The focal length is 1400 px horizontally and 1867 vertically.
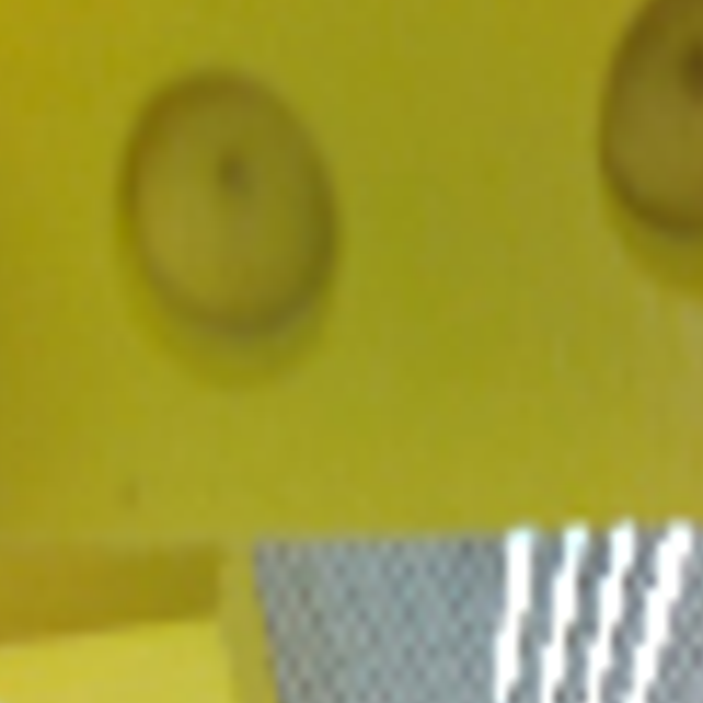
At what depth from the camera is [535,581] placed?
18.5cm

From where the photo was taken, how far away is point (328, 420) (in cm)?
6.7

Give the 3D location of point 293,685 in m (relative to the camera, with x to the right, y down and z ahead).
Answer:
(-0.008, 0.034, 0.192)

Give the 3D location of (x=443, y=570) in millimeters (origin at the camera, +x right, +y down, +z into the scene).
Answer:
(12, 21, 183)

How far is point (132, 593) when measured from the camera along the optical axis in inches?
6.63

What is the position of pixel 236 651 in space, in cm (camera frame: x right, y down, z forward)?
(-1.4, 2.8, 17.2)

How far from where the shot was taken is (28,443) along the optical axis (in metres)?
0.068

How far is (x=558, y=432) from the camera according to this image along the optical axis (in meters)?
0.067

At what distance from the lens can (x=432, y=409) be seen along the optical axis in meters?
0.067

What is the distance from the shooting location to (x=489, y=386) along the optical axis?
6.7 cm

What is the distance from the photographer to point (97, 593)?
0.169 m

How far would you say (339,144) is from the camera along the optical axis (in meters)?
0.066
